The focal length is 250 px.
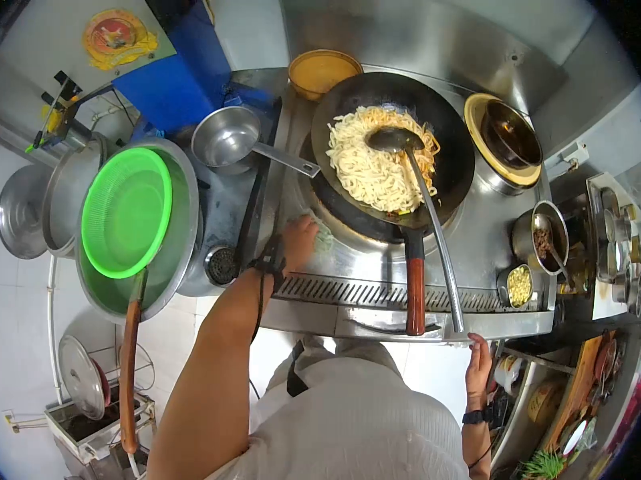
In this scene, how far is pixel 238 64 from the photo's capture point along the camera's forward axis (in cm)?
67.8

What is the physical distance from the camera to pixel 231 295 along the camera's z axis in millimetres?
316

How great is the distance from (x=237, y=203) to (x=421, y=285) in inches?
17.00

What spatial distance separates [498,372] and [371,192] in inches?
55.39

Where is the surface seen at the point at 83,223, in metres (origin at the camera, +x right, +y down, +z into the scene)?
(-0.591, -0.048, 0.402)

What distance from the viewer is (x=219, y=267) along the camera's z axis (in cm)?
51.2

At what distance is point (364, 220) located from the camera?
0.491 meters

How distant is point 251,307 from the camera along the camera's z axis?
0.318 m

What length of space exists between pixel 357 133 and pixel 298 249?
286mm

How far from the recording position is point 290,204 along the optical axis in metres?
0.571

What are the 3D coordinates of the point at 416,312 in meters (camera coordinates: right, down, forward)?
(0.168, 0.124, 0.392)

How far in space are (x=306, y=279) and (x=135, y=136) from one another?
0.702 meters

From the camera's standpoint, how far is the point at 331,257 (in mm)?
544

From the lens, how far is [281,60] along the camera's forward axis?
67.6cm

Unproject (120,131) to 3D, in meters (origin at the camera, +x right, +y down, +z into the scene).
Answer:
(-1.203, -0.685, 1.026)

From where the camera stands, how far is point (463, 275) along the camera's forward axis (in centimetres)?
52.6

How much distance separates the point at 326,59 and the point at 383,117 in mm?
254

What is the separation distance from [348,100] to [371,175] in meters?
0.207
